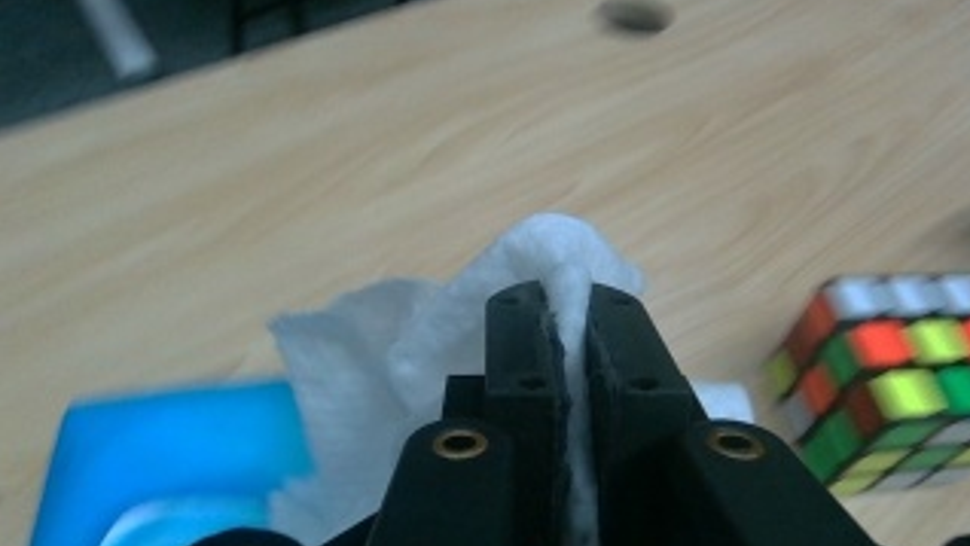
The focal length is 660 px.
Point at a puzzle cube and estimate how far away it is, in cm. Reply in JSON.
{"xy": [907, 385], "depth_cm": 20.0}
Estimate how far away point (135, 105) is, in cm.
35.3
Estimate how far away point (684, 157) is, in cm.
34.8
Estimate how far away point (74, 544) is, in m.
0.156
